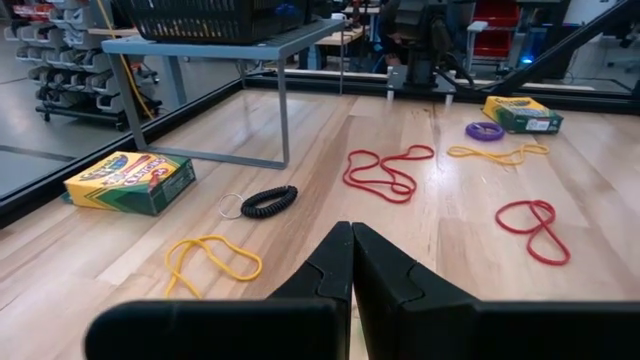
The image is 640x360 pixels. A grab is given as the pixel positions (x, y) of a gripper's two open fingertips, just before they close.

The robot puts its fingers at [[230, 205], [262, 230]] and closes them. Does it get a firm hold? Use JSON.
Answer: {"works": false, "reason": "slips"}

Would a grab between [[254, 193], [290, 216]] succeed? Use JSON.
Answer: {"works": true}

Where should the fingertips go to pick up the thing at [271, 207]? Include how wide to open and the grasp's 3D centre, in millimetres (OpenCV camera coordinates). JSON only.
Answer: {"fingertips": [[252, 191], [294, 216]], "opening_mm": 65, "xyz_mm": [-49, 20, 322]}

